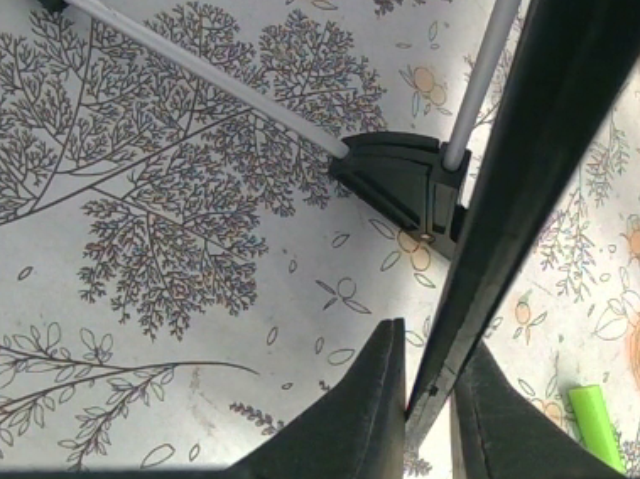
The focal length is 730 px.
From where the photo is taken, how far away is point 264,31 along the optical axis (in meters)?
0.228

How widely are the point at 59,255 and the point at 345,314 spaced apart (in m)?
0.082

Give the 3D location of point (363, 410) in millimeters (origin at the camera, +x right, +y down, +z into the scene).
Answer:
(6, 22, 95)

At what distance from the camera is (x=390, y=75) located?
25.3cm

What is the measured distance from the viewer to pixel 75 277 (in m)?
0.185

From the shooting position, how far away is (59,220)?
18.6cm

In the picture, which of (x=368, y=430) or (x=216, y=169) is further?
(x=216, y=169)

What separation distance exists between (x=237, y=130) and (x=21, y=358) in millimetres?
83

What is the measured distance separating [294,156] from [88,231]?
6.5cm

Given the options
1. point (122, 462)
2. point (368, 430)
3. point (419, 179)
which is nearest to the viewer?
point (368, 430)

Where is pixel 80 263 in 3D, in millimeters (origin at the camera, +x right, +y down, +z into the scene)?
(-56, 6, 186)

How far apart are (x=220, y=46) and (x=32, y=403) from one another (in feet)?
0.358

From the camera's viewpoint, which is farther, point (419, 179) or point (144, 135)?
point (419, 179)

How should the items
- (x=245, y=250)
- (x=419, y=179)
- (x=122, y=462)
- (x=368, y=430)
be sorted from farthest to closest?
(x=419, y=179) → (x=245, y=250) → (x=122, y=462) → (x=368, y=430)

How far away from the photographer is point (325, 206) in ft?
0.746

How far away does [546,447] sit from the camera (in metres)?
0.079

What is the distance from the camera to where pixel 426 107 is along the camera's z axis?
10.23 inches

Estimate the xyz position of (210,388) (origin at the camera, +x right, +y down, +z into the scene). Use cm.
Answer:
(-2.8, 3.9, 19.6)

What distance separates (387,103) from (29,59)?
0.364 feet

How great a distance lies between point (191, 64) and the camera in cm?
21.2

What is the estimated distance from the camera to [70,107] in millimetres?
192

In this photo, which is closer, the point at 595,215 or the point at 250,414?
the point at 250,414

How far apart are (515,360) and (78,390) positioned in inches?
5.90
